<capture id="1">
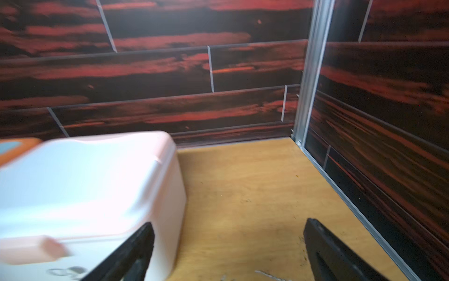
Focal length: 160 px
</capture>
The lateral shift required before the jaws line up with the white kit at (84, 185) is 16 cm to the left.
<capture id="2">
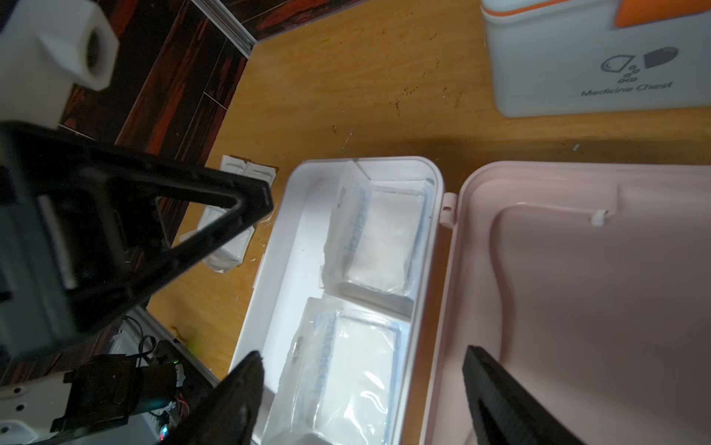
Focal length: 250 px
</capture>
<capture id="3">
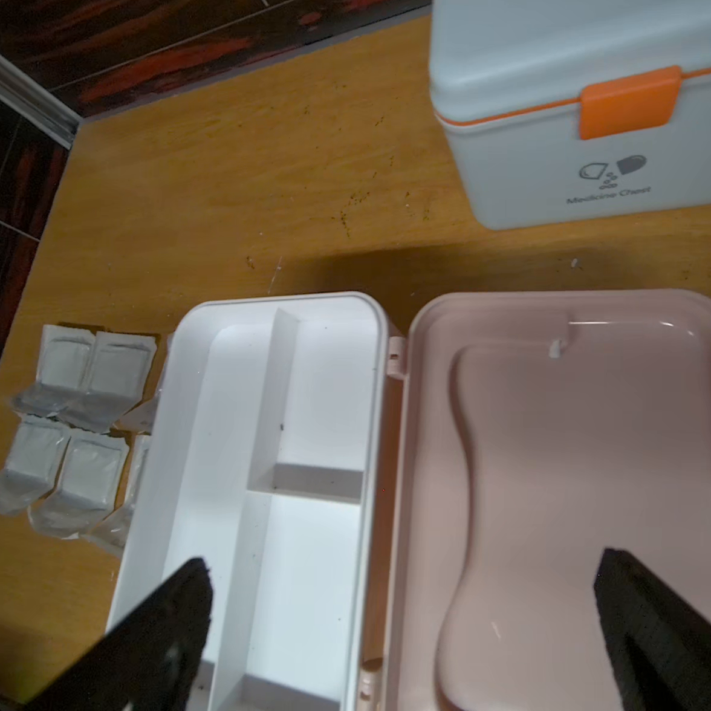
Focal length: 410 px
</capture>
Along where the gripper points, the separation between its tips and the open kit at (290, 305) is 17 cm.
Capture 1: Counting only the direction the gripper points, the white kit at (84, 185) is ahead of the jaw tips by 7 cm.
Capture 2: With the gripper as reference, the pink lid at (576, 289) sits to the right.
